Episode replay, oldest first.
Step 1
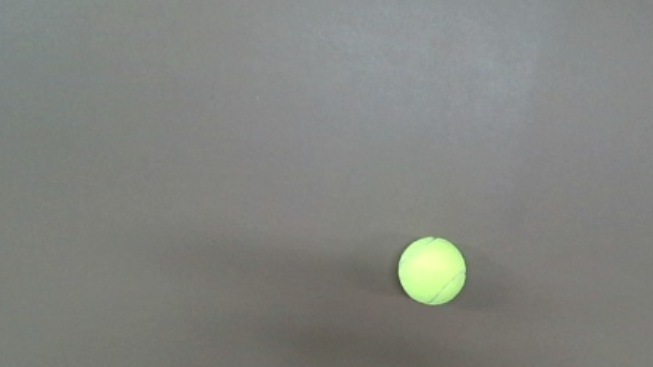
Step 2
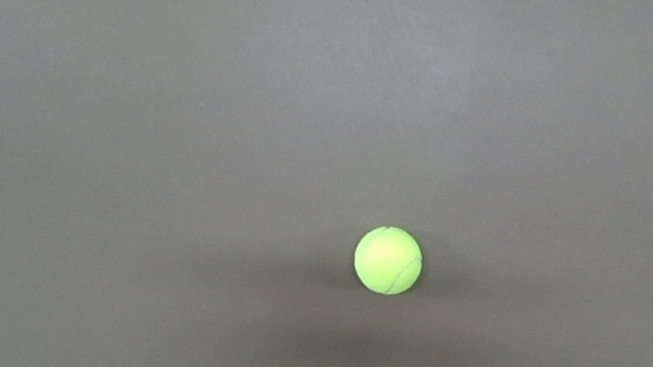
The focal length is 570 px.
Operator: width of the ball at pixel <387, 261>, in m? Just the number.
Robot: 0.066
